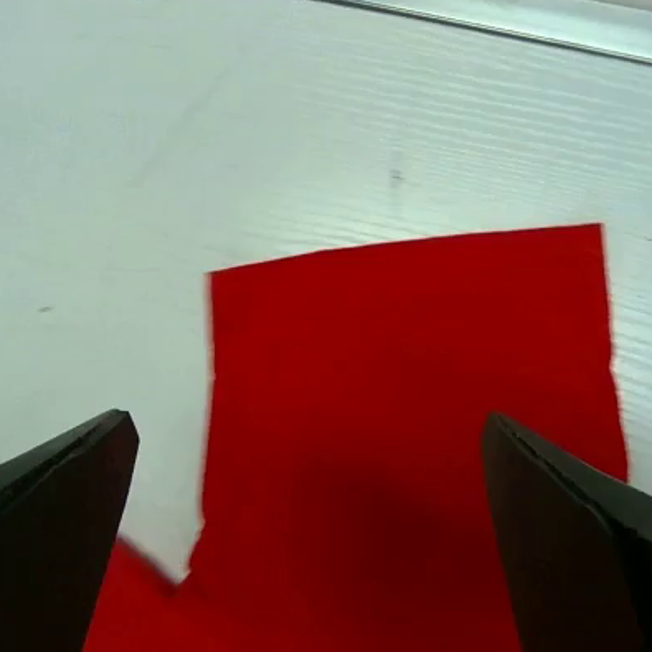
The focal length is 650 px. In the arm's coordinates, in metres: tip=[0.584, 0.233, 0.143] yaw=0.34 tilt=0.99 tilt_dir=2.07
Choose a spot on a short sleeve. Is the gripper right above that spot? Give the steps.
Short sleeve: pixel (416, 382)
Going straight down, the gripper lands at: (387, 421)
Error right in the image: about 0.012 m
Error up in the image: about 0.016 m
Image right, in the arm's axes = (cos(yaw), sin(yaw)) = (cos(0.34), sin(0.34)) = (0.943, 0.333)
Image up, in the arm's axes = (-sin(yaw), cos(yaw)) = (-0.333, 0.943)
Move = error right * image right + error up * image up = 0.012 * (0.943, 0.333) + 0.016 * (-0.333, 0.943) = (0.006, 0.019) m
New position = tip + move = (0.584, 0.233) + (0.006, 0.019) = (0.590, 0.252) m
Distance to move = sqrt(0.006^2 + 0.019^2) = 0.01992 m
Lined up (within 0.02 m)? 0.01992 < 0.02, so yes
